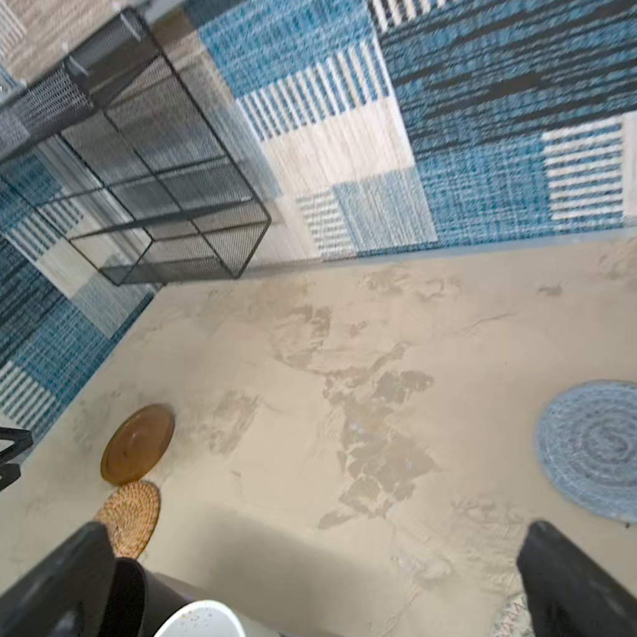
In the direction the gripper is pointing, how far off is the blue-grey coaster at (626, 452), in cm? ~16.5 cm
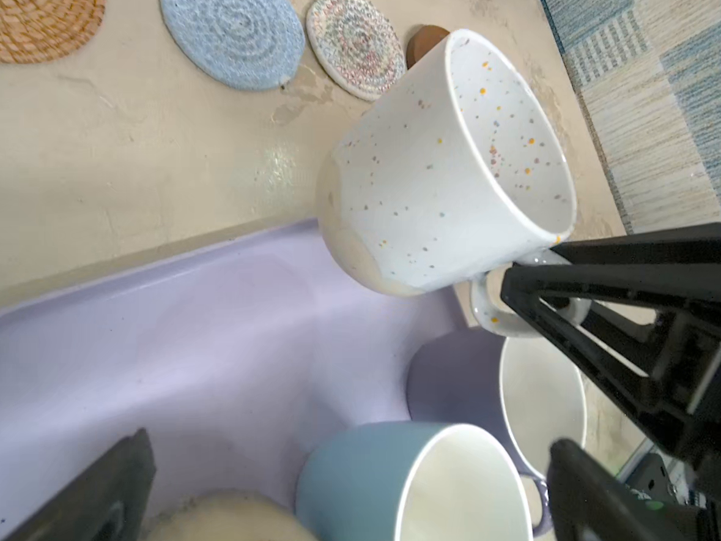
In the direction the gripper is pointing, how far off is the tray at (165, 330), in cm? ~11.5 cm
